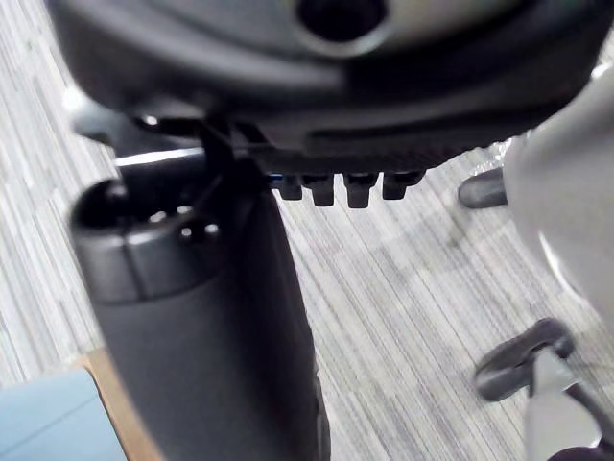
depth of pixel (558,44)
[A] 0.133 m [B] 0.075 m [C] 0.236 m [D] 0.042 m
D
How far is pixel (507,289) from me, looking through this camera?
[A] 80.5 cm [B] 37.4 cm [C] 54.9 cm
C
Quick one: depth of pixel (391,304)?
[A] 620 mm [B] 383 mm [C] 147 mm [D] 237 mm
A
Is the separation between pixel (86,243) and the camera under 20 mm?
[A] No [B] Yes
A
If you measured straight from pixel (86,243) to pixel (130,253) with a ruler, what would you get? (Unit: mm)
7 mm
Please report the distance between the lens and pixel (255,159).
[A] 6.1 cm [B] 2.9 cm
A
